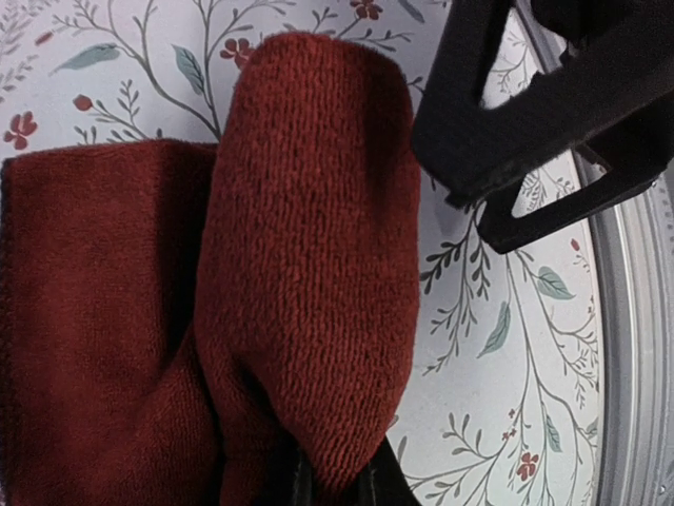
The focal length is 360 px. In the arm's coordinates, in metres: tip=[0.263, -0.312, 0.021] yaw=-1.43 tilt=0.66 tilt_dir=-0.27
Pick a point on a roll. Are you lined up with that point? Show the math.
Roll: at (305, 264)
Spot straight below the gripper: (335, 429)
Gap right in the picture ≈ -0.015 m
Gap up in the picture ≈ 0.045 m
Picture right, in the arm's axes = (cos(yaw), sin(yaw)) = (cos(-1.43), sin(-1.43)) = (0.140, -0.990)
Picture up, in the arm's axes = (-sin(yaw), cos(yaw)) = (0.990, 0.140)
Move = gap right · picture right + gap up · picture up = -0.015 · (0.140, -0.990) + 0.045 · (0.990, 0.140) = (0.042, 0.021) m
New position = tip + move = (0.263, -0.312) + (0.042, 0.021) = (0.305, -0.291) m
Distance to move = √(0.042² + 0.021²) = 0.047 m
Lined up (within 0.02 m)? 0.047 ≥ 0.02, so no
